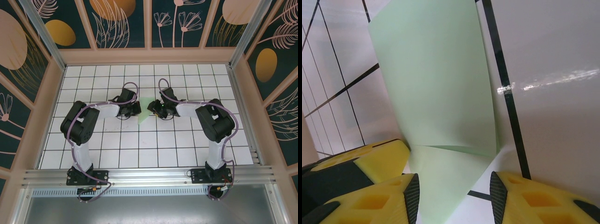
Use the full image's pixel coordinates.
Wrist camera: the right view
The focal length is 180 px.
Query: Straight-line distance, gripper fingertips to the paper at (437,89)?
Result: 5.3 centimeters.
